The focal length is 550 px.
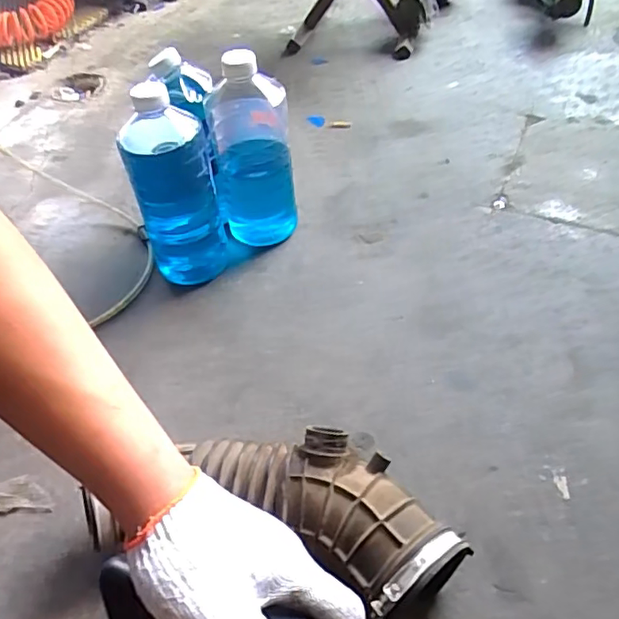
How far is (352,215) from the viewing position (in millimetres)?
824

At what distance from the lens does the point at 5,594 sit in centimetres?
50.6

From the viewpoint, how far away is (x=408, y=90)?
1.030m

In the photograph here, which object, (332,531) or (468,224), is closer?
(332,531)

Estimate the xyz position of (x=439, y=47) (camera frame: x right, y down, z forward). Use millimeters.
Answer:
(266, -541, 1130)

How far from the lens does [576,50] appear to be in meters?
1.123

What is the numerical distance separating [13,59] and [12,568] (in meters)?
1.139

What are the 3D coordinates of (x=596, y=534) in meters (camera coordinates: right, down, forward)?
(0.257, 0.202, 0.507)

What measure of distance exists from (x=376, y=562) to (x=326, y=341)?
29.4 cm

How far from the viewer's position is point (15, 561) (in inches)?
20.62

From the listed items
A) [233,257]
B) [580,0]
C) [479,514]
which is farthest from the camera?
[580,0]

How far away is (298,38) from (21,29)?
0.626m

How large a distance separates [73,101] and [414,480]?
3.285 ft

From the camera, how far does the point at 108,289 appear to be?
806mm

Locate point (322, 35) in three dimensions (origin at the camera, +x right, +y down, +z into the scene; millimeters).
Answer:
(28, -590, 1170)

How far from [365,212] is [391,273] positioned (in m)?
0.131

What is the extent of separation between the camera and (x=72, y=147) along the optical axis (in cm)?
97.3

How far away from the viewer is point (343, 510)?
449 mm

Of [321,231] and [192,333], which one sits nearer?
[192,333]

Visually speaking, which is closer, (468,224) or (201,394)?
(201,394)

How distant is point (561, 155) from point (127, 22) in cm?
103.9

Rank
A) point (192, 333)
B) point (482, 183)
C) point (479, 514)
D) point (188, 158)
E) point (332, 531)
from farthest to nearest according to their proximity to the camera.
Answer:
point (482, 183), point (192, 333), point (188, 158), point (479, 514), point (332, 531)

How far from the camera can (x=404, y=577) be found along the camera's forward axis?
407mm
